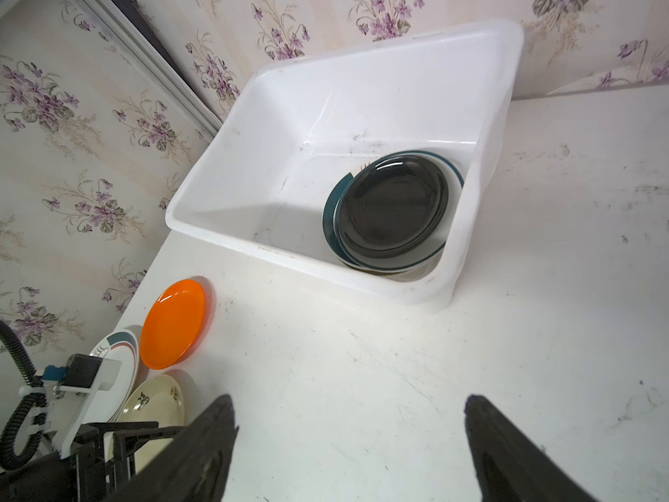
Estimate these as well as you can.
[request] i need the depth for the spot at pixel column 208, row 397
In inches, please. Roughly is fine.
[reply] 17 in
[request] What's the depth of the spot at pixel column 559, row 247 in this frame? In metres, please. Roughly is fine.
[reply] 0.31 m
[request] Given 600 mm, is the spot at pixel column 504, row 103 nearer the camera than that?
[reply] yes
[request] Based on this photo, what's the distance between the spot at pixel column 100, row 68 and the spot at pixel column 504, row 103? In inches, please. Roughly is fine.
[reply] 30 in
